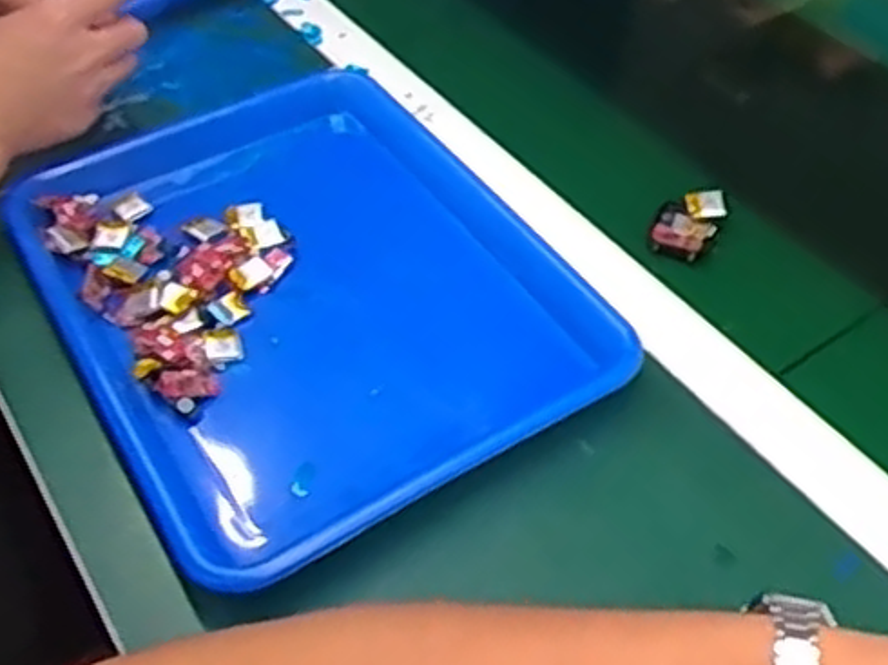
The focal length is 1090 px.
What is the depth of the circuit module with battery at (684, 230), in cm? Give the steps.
Edges: (654, 218), (726, 217)
Actual size ≈ 4.5 cm
Apparent size = √((726 − 654)² + (218 − 217)²) = 72 px
Depth = focal length × actual size ÷ apparent size = 1090 × 4.5 ÷ 72 = 68.1 cm
